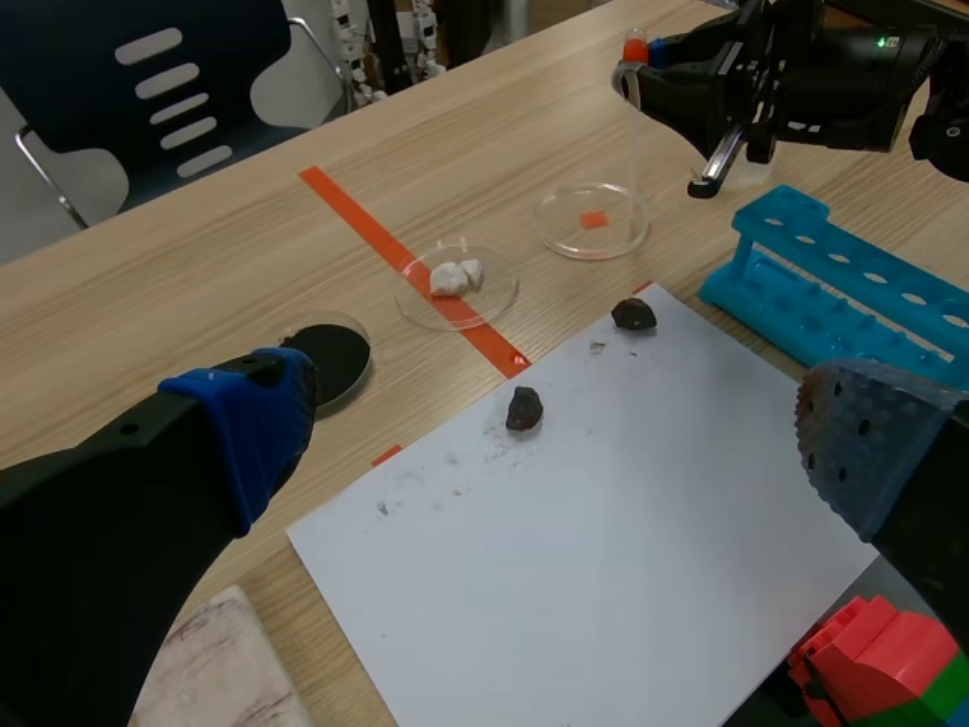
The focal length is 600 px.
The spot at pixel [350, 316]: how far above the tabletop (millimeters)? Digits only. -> 0
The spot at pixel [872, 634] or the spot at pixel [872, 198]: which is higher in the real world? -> spot at pixel [872, 634]
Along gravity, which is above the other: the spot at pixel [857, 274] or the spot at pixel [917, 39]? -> spot at pixel [917, 39]
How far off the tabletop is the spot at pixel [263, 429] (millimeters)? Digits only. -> 228
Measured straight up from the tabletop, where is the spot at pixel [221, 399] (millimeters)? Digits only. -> 241
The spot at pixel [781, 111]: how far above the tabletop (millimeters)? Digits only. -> 140
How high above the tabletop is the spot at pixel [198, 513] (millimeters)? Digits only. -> 233
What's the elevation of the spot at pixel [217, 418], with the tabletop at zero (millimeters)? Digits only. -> 239
